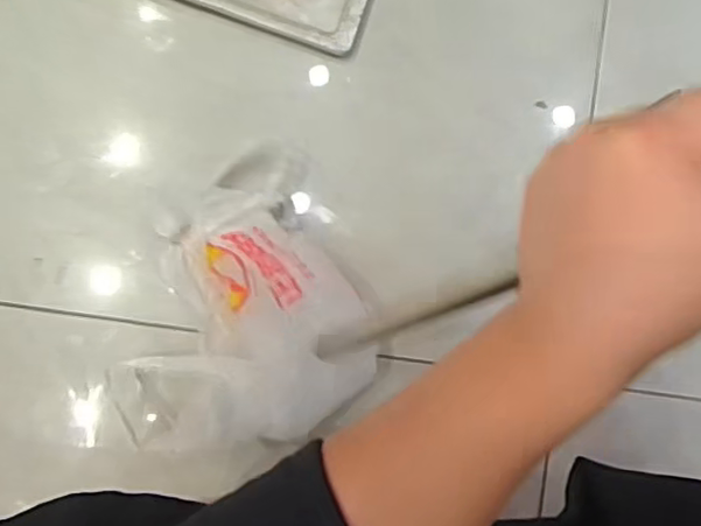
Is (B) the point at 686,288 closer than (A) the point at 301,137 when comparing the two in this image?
Yes

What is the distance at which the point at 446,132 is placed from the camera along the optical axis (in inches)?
28.41

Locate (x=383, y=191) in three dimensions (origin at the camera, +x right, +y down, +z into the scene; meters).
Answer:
(0.033, -0.070, 0.715)

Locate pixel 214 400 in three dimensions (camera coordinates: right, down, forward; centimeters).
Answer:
(-11.7, 11.9, 63.1)

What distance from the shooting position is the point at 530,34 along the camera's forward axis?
70.7cm

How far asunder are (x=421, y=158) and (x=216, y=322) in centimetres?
25.6

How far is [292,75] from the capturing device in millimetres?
700

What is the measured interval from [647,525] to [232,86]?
522mm

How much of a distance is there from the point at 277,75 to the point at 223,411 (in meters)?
0.32

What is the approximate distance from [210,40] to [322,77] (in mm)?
109

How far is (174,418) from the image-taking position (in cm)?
65.1

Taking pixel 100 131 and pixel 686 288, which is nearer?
pixel 686 288

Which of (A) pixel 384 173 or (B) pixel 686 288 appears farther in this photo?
(A) pixel 384 173

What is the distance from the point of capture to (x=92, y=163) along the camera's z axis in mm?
745

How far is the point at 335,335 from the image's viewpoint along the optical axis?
0.62 meters

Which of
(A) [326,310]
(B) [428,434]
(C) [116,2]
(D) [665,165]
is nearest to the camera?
(D) [665,165]

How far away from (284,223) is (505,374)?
0.45 m

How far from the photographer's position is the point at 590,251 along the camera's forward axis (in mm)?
224

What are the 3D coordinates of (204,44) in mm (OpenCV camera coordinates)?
(-135, -204, 692)

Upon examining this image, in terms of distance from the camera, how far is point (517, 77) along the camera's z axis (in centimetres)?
70.8

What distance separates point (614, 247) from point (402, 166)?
0.51m

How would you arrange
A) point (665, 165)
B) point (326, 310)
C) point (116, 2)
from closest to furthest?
1. point (665, 165)
2. point (326, 310)
3. point (116, 2)

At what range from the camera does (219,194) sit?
2.206 feet
